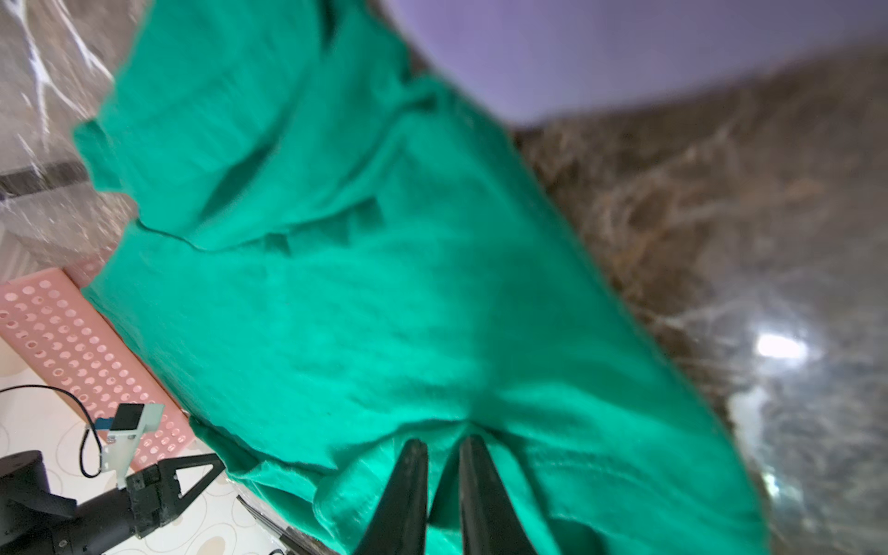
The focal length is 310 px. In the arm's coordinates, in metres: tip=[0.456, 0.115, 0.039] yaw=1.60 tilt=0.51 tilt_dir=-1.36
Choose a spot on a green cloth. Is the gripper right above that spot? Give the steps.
Green cloth: at (349, 284)
Where the gripper would land: (469, 407)
Offset right in the image ≈ -0.037 m
Offset up in the image ≈ 0.042 m
Image right, in the arm's axes = (cos(yaw), sin(yaw)) = (cos(1.60), sin(1.60)) = (-0.029, 1.000)
Image up, in the arm's axes = (-sin(yaw), cos(yaw)) = (-1.000, -0.029)
Move = offset right × image right + offset up × image up = -0.037 × (-0.029, 1.000) + 0.042 × (-1.000, -0.029) = (-0.041, -0.038) m
Target = tip + move = (0.456, 0.115) + (-0.041, -0.038) = (0.415, 0.077) m
Length of the move = √((-0.041)² + (-0.038)²) = 0.056 m
Lined up (within 0.02 m)? 0.056 ≥ 0.02, so no
